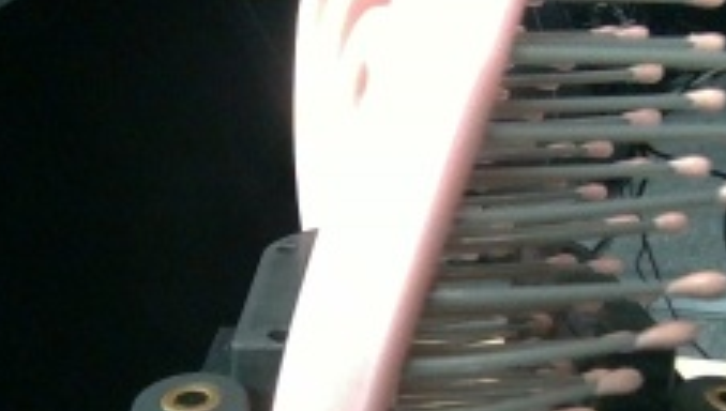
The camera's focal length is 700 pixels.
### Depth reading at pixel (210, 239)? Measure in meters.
1.382 m.

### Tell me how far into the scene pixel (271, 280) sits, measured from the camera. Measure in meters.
0.096 m.

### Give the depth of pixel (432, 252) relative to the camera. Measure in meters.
0.058 m.

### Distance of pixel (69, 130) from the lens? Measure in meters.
1.170 m.

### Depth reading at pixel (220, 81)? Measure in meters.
1.379 m.

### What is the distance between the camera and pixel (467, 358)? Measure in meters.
0.070 m.

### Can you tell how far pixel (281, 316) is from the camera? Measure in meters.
0.086 m.

